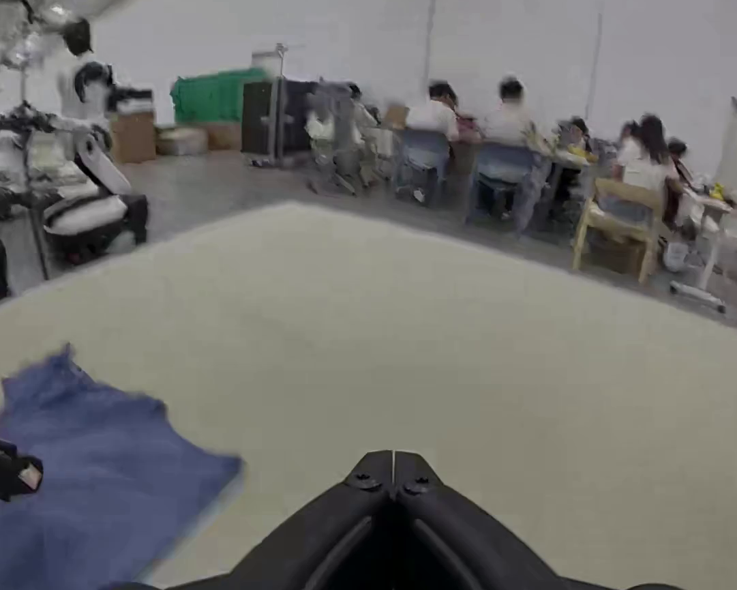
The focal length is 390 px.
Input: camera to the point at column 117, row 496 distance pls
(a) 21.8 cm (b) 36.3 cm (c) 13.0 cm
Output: (b)
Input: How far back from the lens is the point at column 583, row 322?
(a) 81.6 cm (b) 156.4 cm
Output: (a)
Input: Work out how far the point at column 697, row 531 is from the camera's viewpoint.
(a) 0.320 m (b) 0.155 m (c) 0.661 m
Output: (a)
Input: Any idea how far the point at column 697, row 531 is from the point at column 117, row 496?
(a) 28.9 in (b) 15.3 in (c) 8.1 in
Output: (a)
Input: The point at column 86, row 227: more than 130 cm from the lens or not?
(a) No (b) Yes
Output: (b)
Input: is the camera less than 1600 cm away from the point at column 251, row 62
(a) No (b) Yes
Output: (b)
